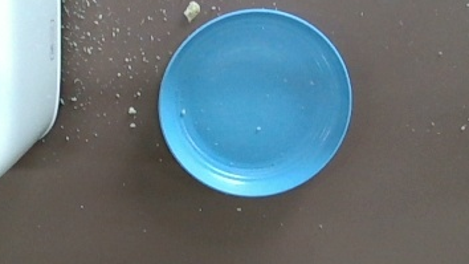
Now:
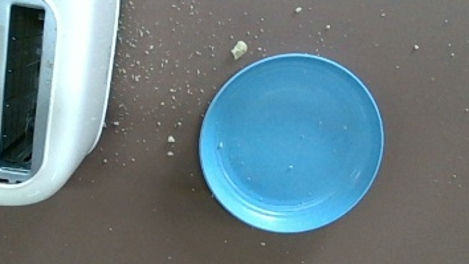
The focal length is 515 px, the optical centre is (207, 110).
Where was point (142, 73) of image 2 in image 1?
[94, 45]
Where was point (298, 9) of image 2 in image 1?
out of view
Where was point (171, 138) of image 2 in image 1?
[132, 109]
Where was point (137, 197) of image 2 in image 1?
[104, 172]
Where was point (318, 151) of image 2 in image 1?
[286, 110]
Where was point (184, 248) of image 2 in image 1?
[159, 220]
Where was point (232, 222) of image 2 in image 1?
[204, 190]
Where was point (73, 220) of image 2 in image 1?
[43, 201]
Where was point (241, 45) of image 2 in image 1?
[194, 6]
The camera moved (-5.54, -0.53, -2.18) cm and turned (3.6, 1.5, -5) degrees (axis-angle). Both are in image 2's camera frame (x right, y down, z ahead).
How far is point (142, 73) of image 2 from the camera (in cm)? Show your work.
Same point in image 1: (94, 45)
Lens distortion: small
Without the rotation = (94, 45) rotated by (-3.6, -1.5, 5) degrees = (85, 67)
Shift in x = 85 - 142 = -57 px
Pixels from centre = 85 - 207 = -122 px
Depth = (focal length · move right - pixels from centre · move ahead) / shift = (515 · (-5.54) - (-122) · (-2.18)) / (-57) = (-2853.1 - 265.96) / (-57) = -3119.06 / (-57) = 54.7 cm
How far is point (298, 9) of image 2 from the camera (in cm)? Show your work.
Same point in image 1: out of view, so can't triangulate
Depth ≈ 54.1 cm
